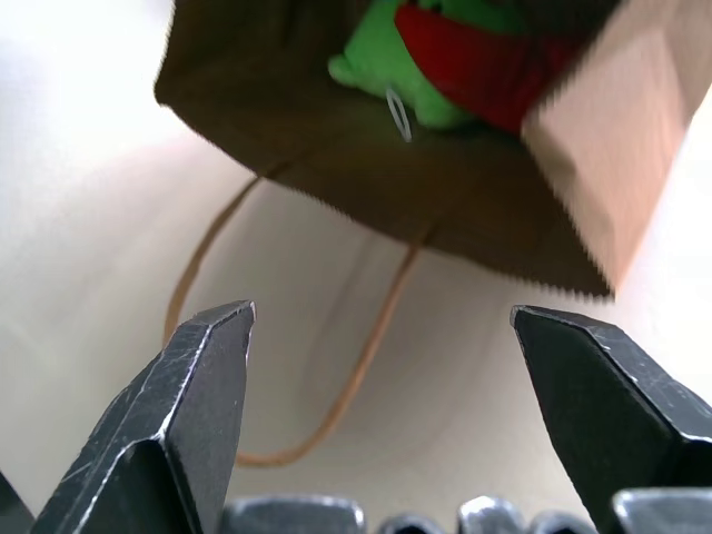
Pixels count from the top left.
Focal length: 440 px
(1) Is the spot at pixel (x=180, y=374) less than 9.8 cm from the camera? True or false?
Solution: true
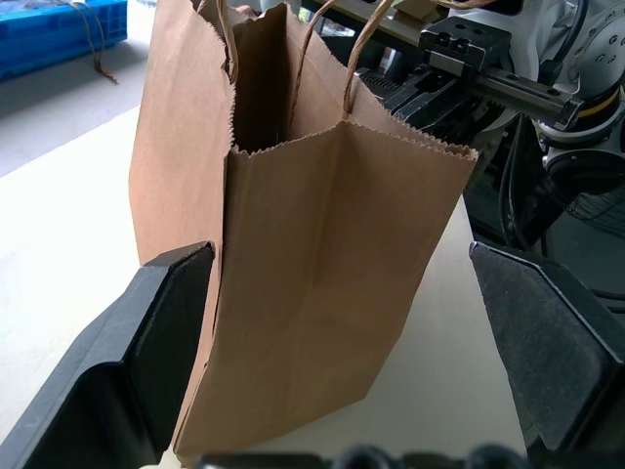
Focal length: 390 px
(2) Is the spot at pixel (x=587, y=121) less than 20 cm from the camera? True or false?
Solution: false
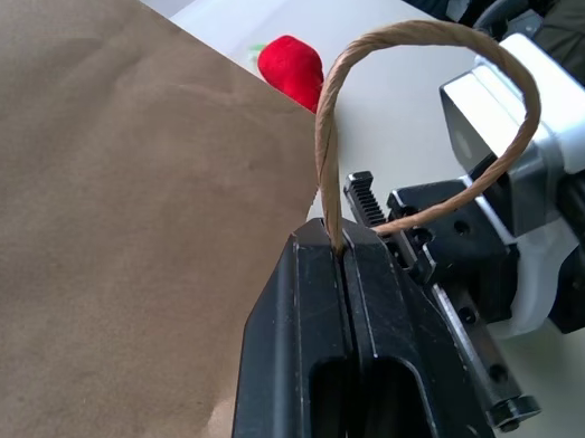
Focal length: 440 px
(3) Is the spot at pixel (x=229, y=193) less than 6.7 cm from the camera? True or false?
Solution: false
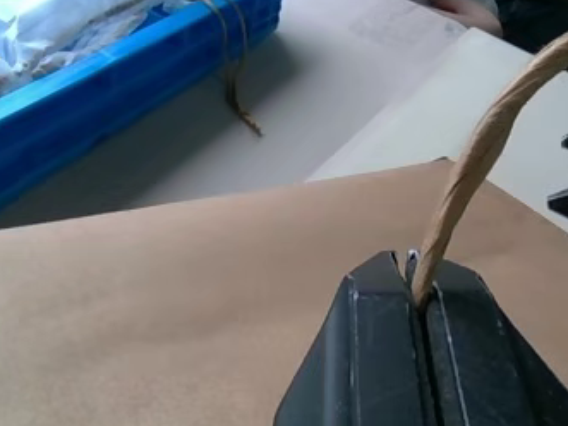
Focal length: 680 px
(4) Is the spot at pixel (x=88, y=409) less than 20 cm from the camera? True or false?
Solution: true
